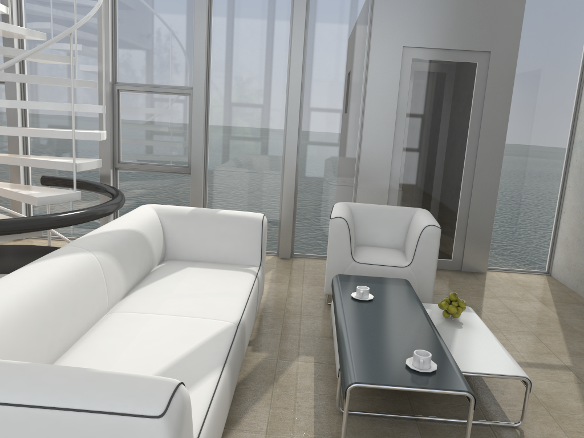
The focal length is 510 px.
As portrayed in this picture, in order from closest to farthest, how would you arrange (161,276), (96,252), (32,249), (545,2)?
(96,252)
(161,276)
(545,2)
(32,249)

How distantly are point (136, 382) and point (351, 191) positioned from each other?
12.9ft

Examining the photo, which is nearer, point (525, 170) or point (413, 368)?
point (413, 368)

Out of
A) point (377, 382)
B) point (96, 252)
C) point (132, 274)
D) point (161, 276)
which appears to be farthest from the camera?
point (161, 276)

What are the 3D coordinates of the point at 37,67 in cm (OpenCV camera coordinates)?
(-249, -148, 494)

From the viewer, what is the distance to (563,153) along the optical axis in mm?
4887

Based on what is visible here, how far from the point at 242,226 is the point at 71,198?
1.19 metres

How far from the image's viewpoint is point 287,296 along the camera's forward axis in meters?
4.03

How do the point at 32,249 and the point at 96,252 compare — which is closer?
the point at 96,252

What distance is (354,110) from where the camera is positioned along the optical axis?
489 centimetres

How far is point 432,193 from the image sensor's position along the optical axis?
4937 mm

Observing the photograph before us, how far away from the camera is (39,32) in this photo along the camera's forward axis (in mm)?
4443

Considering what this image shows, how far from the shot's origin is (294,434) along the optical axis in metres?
2.29

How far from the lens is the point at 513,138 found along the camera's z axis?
488 centimetres

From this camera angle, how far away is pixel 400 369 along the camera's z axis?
2145 mm

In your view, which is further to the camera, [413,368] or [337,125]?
[337,125]

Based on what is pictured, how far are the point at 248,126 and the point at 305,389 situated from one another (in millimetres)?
2954

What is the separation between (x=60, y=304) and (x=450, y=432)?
1851 mm

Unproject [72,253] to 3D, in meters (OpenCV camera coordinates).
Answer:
(-1.05, 0.16, 2.42)

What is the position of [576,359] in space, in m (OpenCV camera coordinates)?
(1.82, 0.90, 3.24)

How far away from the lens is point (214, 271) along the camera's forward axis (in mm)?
3315

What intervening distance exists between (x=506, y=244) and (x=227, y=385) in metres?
3.85

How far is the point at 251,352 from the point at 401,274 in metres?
1.34
